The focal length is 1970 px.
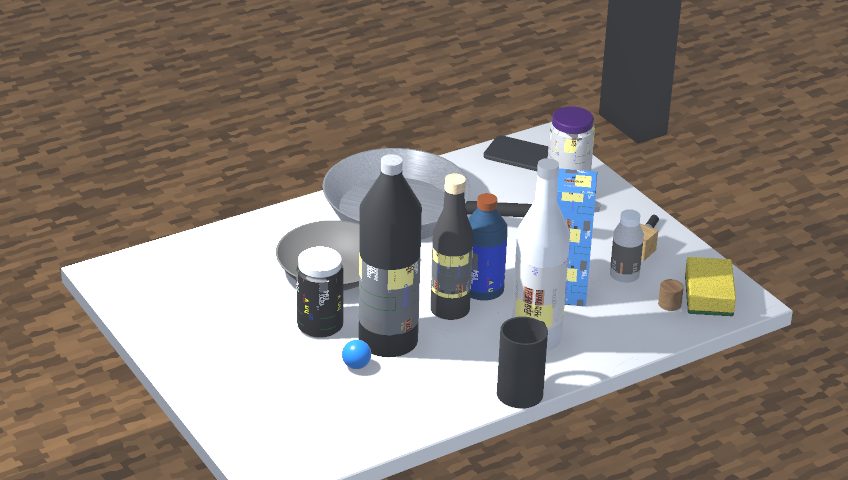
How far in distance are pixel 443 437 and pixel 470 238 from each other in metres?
0.325

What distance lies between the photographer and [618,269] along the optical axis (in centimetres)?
304.6

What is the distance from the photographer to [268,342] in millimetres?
2903

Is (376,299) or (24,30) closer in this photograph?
(376,299)

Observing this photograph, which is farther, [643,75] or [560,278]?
[643,75]

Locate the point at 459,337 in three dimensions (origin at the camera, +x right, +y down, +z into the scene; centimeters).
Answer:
(5.3, 14.5, 292.5)

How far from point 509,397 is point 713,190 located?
1.789 meters

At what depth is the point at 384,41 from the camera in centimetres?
501.1

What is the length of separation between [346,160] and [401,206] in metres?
0.516

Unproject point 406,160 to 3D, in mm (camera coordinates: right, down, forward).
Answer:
(-29, -133, 3283)

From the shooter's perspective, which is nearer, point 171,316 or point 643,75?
point 171,316

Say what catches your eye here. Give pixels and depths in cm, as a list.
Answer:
- jar [320,292]: 286.3 cm

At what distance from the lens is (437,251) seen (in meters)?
2.905

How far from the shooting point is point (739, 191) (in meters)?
4.456

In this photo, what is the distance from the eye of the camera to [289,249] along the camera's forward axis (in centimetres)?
306.0

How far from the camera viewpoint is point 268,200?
172.28 inches

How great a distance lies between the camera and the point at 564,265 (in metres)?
2.835

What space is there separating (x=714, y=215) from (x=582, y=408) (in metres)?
0.773
